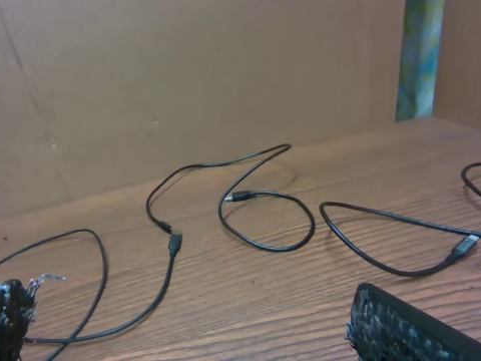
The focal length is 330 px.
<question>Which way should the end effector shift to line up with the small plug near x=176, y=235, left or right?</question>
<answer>left</answer>
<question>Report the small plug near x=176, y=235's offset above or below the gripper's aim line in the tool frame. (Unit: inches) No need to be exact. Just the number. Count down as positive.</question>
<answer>7</answer>
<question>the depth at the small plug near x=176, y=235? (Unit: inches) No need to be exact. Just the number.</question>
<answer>18</answer>
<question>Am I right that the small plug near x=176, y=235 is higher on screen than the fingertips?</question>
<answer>yes</answer>
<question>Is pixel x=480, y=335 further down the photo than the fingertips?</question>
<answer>yes</answer>
